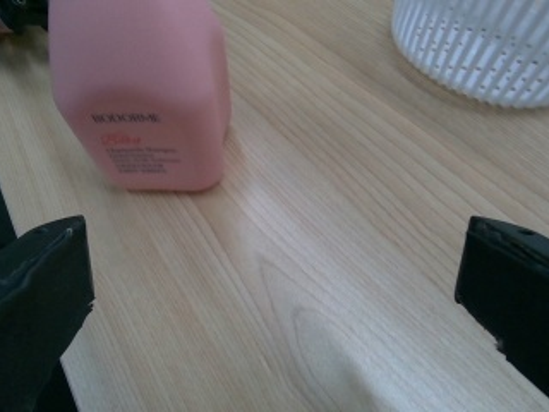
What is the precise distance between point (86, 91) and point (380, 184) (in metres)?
0.147

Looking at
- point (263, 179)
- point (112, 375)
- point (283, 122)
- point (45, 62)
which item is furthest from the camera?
point (45, 62)

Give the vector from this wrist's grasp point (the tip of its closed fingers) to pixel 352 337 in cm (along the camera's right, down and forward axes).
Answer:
(3.4, 4.9, 4.8)

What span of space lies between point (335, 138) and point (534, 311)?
15.9 centimetres

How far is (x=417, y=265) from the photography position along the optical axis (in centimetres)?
17.8

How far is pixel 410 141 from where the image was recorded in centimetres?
21.7

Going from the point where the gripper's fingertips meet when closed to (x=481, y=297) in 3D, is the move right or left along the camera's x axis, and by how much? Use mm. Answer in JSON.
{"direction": "right", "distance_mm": 47}

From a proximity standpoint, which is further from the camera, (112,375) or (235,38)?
(235,38)

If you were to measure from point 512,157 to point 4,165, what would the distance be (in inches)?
11.57

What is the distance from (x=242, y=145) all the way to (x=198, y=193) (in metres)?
0.041

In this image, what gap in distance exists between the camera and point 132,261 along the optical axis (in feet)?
0.591

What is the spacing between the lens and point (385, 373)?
15.4 centimetres

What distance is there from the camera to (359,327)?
163 millimetres

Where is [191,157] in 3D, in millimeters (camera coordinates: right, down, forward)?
(-39, -23, 170)

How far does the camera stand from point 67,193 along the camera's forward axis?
20.4 cm

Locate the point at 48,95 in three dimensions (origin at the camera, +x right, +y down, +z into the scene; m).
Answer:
(-0.160, -0.078, 0.249)

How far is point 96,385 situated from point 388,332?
12.5 cm

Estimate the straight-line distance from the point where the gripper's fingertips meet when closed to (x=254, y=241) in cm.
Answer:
7.4

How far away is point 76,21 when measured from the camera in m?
0.125

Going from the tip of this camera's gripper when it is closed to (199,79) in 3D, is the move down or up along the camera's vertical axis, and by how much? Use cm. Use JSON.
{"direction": "up", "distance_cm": 5.6}

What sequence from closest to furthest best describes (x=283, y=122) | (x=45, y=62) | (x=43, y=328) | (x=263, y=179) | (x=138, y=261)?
(x=43, y=328)
(x=138, y=261)
(x=263, y=179)
(x=283, y=122)
(x=45, y=62)

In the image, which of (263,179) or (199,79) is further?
(263,179)

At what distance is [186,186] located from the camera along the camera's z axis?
0.191 metres

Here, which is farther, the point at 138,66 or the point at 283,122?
the point at 283,122

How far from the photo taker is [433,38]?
0.722 ft

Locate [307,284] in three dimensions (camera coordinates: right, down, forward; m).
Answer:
(0.015, 0.036, 0.173)

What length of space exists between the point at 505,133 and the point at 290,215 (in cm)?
13.0
